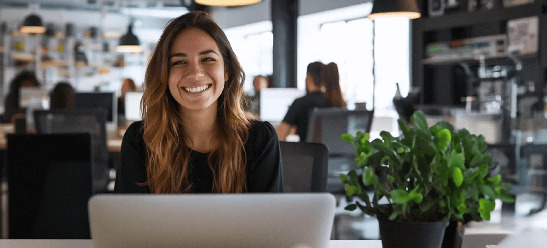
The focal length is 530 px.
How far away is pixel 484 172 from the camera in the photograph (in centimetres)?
91

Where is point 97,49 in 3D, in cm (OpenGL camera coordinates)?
(-405, 172, -1213)

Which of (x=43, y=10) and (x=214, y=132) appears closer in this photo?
(x=214, y=132)

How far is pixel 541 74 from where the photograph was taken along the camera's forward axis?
5609 mm

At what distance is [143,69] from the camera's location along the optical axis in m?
1.74

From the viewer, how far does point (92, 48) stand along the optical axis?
1205 cm

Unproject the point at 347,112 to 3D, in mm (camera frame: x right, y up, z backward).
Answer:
(466, 70, -3330)

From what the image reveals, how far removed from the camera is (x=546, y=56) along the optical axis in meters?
5.52

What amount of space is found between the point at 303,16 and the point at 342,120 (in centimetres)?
581

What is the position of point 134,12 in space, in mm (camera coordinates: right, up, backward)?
(-3300, 2655, -12523)

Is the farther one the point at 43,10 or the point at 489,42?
the point at 43,10

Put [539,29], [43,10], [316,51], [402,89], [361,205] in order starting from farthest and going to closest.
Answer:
[43,10]
[316,51]
[402,89]
[539,29]
[361,205]

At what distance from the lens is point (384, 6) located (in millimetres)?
3867

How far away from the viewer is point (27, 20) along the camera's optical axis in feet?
30.7

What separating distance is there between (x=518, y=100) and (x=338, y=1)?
11.1 feet

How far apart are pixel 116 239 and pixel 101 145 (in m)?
3.16

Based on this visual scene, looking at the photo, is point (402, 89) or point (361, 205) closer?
point (361, 205)

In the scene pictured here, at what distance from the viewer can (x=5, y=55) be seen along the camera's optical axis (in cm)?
1111

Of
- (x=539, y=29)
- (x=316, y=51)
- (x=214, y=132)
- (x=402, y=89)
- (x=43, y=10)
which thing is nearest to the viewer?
(x=214, y=132)

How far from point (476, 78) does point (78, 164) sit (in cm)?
534

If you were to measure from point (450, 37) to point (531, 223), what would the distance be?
6.36 meters

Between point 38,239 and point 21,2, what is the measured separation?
37.3 ft

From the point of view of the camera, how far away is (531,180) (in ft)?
17.9
